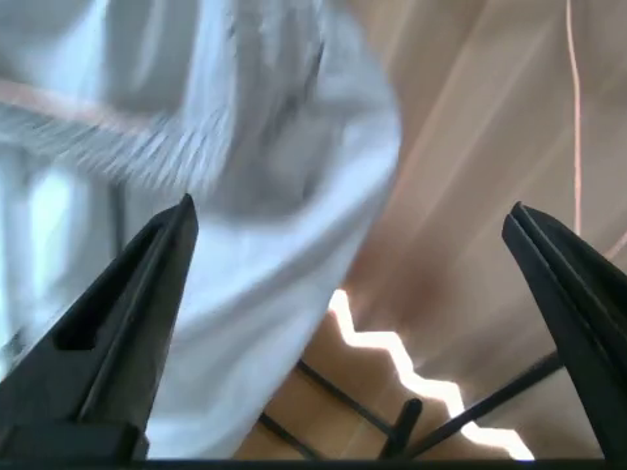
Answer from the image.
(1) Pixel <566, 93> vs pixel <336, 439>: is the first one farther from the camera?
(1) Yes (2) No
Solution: 2
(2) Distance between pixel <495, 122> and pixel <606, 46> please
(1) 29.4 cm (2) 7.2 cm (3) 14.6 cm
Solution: 3
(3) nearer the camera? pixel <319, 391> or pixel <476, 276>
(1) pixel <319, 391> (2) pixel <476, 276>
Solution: 2
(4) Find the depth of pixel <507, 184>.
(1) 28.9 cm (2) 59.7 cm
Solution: 2
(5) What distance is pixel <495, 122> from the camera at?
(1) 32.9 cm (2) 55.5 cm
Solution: 2
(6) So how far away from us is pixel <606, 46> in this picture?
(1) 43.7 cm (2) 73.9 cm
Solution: 1
